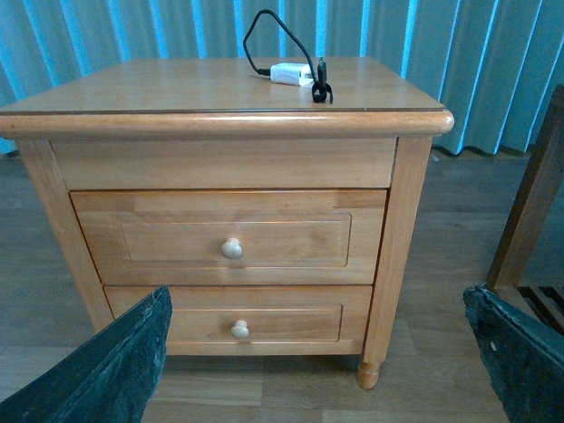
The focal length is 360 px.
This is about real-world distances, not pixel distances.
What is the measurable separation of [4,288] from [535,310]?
3.966 ft

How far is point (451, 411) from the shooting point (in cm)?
60.0

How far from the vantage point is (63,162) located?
0.402m

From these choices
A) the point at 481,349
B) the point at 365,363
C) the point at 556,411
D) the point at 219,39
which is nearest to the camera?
the point at 556,411

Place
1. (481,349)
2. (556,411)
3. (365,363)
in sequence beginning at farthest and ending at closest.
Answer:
1. (365,363)
2. (481,349)
3. (556,411)

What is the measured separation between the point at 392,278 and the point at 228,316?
0.239m

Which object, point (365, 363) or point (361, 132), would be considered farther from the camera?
point (365, 363)

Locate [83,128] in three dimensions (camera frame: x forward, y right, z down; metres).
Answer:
(0.366, -0.202, -0.085)

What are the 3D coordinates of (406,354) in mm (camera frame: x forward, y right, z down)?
(697, 243, 280)

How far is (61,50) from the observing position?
1.344m

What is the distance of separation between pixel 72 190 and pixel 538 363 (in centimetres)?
46.4

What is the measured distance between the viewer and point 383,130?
14.52 inches

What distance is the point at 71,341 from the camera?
0.733 meters

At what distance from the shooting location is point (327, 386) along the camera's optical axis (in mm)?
644

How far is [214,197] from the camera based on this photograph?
0.422 metres

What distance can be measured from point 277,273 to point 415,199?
198 millimetres

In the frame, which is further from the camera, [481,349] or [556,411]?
[481,349]

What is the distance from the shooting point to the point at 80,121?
1.196 feet

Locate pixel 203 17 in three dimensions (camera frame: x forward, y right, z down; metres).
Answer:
(1.291, -0.281, -0.696)

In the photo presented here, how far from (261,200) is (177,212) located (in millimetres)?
103

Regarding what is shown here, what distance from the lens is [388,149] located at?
392 mm

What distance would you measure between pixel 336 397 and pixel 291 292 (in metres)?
0.261

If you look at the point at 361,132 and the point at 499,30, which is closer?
the point at 361,132
